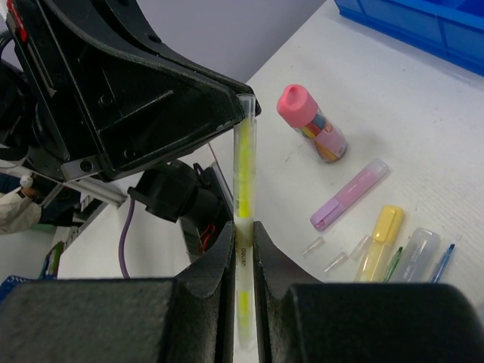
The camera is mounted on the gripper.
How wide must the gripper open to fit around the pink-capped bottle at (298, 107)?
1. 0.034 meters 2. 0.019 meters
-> 1
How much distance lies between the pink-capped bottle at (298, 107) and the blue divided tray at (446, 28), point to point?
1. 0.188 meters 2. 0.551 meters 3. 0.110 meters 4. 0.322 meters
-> 1
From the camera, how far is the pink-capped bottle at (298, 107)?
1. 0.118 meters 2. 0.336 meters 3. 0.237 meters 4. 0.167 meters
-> 2
